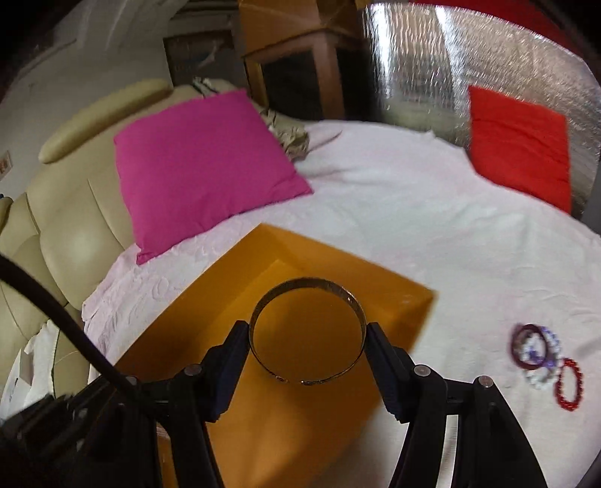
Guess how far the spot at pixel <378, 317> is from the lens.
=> 8.3 in.
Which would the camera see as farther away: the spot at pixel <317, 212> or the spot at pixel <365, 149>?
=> The spot at pixel <365, 149>.
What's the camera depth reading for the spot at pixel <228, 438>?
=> 6.0 in.
